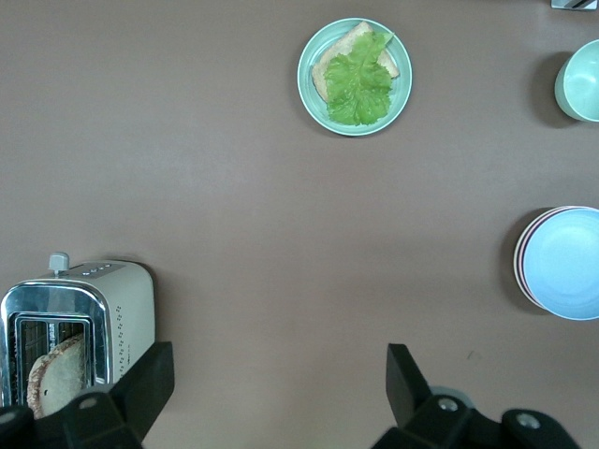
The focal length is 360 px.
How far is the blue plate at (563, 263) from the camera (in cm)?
65.4
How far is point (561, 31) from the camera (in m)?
0.636
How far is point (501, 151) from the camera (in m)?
0.653
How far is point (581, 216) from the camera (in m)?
0.644
